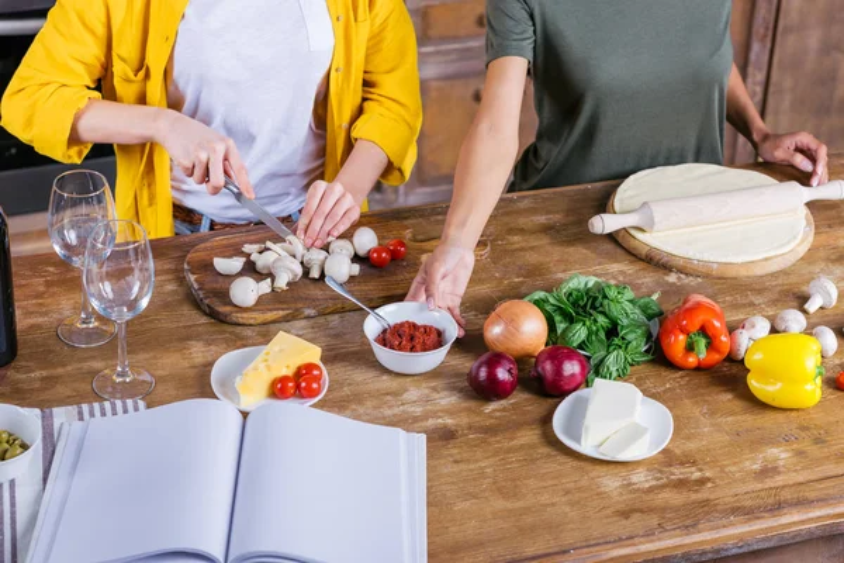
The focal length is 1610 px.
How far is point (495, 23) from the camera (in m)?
2.450
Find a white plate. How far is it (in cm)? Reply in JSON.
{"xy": [237, 368], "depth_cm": 202.2}
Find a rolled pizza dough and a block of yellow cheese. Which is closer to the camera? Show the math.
Rolled pizza dough: pixel (711, 235), depth ≈ 230.4 cm
Block of yellow cheese: pixel (275, 366), depth ≈ 196.9 cm
Compare the depths: 196.9 < 230.4
Closer: block of yellow cheese
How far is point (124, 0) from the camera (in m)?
2.333
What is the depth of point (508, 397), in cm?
199.3
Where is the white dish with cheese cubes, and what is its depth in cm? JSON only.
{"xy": [614, 422], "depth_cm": 189.2}
